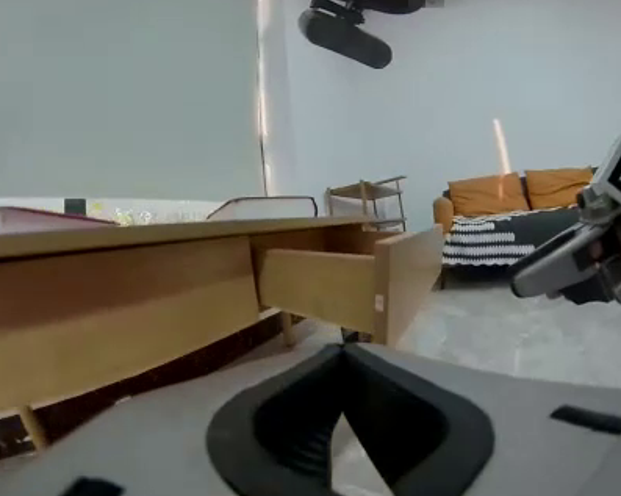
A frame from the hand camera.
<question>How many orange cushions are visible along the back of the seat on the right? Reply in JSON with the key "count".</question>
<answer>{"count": 2}</answer>
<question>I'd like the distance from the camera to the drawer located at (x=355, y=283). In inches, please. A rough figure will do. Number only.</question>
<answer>9</answer>
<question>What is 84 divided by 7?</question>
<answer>84 divided by 7 is 12.</answer>
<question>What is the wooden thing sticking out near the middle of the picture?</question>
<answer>An open drawer</answer>
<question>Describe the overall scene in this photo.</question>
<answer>This is an indoor room with pale walls and a light floor, seen from a low camera with gripper parts in the foreground. A wooden piece of furniture on the left has a compartment pulled open, and there is seating with a patterned throw in the background on the right. Parts of other dark and grey equipment reach in from the top and right edges.</answer>
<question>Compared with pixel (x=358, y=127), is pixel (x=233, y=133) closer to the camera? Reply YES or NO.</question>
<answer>YES</answer>
